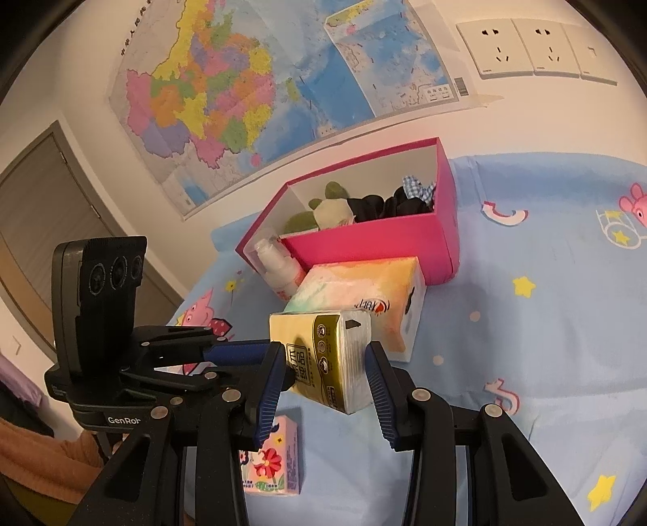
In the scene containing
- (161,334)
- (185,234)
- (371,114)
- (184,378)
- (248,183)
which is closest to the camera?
(184,378)

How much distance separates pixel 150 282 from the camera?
1.27 meters

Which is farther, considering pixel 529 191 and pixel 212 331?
pixel 529 191

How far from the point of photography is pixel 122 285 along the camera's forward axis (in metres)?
0.13

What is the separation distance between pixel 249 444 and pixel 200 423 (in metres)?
0.02

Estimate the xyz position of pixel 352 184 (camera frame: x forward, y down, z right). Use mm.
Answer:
(383, -166, 45)

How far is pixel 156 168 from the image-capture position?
637 mm

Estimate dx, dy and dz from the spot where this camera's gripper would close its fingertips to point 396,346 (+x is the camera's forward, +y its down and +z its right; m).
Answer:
(0.060, 0.013, 0.056)

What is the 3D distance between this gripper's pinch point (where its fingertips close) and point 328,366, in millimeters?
11

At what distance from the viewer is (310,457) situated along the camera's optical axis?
0.591 feet

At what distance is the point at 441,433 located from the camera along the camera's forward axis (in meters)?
0.06

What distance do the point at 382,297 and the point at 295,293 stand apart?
103 mm

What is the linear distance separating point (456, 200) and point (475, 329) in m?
0.21

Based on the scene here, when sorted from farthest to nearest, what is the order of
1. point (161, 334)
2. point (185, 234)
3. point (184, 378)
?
point (185, 234)
point (161, 334)
point (184, 378)

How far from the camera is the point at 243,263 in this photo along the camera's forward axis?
0.55 meters

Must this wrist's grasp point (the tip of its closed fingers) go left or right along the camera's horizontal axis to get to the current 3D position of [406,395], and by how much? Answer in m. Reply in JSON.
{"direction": "right", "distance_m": 0.027}

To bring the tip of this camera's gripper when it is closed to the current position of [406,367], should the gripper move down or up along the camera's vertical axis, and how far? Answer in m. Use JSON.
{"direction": "down", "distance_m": 0.035}

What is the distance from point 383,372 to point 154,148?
87.4cm

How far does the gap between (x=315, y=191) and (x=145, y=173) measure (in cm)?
75.5

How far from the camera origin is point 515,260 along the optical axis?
21.1cm

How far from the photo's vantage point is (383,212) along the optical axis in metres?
0.29

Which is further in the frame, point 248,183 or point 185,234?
point 185,234

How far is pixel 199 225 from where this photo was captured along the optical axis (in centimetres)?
78.3

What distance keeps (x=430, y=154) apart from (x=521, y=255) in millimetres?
180

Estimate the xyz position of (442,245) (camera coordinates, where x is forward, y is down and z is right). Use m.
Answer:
(0.204, -0.036, 0.105)

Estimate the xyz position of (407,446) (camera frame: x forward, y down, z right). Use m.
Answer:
(0.064, 0.051, 0.026)

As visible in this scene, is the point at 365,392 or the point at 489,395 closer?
the point at 365,392
